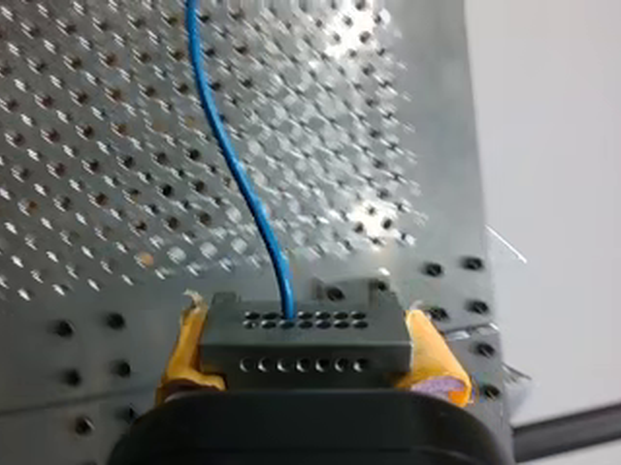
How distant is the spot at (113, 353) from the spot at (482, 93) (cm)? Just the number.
30.1

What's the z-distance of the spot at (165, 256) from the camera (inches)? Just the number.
14.3

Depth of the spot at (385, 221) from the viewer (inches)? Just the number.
15.5

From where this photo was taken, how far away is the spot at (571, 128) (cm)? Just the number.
42.8

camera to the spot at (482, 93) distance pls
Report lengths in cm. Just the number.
41.2

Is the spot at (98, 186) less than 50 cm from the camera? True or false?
true

